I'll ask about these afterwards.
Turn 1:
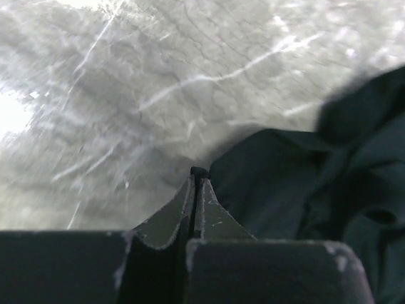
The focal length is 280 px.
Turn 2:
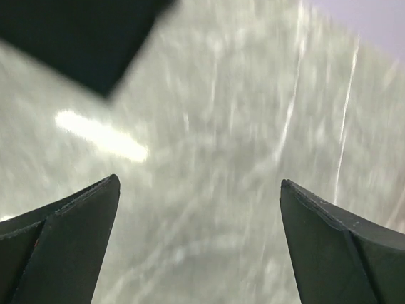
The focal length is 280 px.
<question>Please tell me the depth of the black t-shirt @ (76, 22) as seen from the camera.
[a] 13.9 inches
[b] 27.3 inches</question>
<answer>a</answer>
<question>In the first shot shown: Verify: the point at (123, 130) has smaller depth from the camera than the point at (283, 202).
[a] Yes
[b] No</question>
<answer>a</answer>
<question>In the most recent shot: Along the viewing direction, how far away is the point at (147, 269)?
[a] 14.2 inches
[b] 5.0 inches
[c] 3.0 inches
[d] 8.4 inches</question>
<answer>a</answer>
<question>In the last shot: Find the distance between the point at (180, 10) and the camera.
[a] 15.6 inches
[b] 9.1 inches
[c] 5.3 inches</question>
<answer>a</answer>
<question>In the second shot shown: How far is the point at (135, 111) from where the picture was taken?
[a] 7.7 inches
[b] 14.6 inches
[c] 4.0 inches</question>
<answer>b</answer>
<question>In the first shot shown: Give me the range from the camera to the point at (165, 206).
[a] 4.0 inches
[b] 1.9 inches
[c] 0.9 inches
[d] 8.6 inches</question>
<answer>a</answer>
